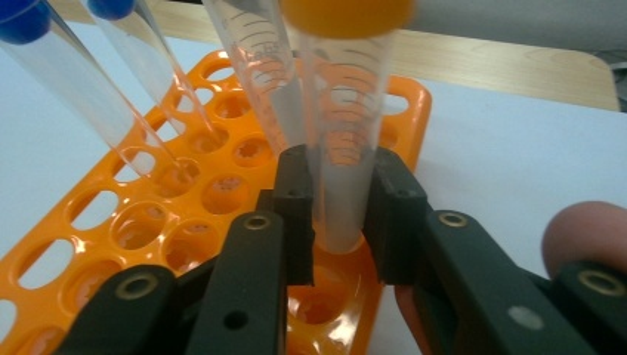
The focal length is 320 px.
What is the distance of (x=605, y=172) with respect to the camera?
0.171 metres

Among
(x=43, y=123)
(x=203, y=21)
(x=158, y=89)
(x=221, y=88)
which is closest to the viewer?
(x=158, y=89)

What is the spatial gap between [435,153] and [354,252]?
0.387 feet

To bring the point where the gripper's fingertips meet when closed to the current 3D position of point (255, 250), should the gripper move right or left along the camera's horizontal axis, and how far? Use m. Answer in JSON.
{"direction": "left", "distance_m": 0.020}

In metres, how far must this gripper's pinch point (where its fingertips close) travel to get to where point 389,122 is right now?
0.046

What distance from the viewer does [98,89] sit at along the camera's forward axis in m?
0.089

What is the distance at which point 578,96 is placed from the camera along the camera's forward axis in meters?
0.234

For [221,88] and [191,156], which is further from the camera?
[221,88]

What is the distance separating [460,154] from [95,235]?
0.596 feet

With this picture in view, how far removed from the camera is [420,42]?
29.2 cm

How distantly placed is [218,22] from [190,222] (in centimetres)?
6.9

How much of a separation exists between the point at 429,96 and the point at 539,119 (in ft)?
0.332

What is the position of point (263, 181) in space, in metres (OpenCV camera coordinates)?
(-0.019, 0.002, 0.123)

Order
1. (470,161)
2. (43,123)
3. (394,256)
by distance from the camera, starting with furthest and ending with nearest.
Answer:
(43,123)
(470,161)
(394,256)

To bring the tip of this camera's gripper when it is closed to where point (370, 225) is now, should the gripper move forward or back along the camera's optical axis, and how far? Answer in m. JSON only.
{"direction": "back", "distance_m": 0.028}

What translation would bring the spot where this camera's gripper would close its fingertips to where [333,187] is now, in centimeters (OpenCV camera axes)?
(-0.4, -0.4, -3.9)

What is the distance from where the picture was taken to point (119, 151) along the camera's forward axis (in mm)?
107

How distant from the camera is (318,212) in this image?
0.271 feet

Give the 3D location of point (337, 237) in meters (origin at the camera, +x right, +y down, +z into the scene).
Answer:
(0.007, 0.016, 0.087)

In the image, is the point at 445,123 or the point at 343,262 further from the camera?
the point at 445,123

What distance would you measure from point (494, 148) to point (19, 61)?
0.683ft

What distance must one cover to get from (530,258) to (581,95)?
0.540 feet

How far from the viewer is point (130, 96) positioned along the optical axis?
0.800 feet

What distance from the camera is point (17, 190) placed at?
195mm

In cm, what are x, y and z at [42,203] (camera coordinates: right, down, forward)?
(-15.9, 1.5, 18.7)

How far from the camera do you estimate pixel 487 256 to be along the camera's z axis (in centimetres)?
6.1
